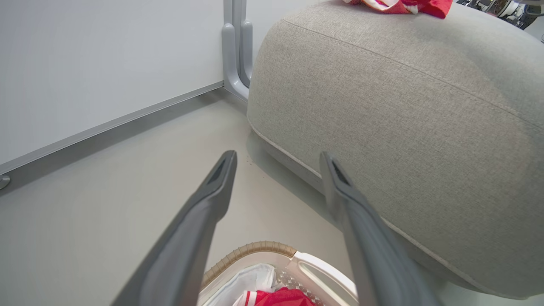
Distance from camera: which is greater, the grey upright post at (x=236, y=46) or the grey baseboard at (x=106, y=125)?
My answer is the grey upright post.
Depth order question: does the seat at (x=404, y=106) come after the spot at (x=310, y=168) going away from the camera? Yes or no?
no
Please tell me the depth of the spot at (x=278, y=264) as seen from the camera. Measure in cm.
Close to 27.9 centimetres.
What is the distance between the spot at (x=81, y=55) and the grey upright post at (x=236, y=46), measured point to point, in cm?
The distance is about 38.2 centimetres.
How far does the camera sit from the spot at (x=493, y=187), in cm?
It's about 22.1 centimetres away.
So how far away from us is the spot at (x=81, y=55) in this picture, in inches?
It's 14.2 inches away.
